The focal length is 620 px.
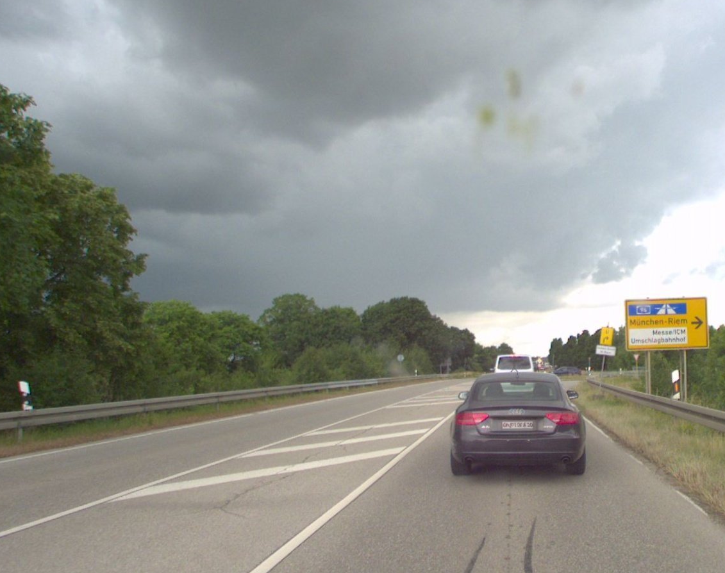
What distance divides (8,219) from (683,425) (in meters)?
13.5

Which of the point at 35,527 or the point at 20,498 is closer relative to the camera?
the point at 35,527

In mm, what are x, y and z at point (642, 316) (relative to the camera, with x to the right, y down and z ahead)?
(8240, 797, 16997)

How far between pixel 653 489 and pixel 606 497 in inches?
27.8

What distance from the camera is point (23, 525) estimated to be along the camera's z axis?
6.59 meters

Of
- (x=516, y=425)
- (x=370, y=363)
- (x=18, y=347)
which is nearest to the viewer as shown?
(x=516, y=425)

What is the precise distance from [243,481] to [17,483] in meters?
2.99

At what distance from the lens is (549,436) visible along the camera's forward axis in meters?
7.09

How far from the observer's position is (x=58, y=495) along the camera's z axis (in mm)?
8265

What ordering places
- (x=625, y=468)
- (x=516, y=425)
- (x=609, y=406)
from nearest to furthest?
(x=516, y=425)
(x=625, y=468)
(x=609, y=406)

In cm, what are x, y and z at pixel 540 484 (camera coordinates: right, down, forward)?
(219, 241, 720)

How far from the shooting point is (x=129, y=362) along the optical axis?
2255 cm

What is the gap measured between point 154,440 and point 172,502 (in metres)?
7.16

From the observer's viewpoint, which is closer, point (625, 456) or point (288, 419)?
point (625, 456)

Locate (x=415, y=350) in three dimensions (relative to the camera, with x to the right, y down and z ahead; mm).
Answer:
(7130, 7944, 77663)

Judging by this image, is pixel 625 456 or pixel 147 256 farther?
pixel 147 256

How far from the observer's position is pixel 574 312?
17664 mm

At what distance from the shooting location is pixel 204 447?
12413 mm

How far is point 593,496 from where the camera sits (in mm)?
6418

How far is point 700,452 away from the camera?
25.2ft

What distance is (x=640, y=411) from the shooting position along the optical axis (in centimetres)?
1481

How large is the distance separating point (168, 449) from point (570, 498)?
27.1ft

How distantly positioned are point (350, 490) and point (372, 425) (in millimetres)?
8180
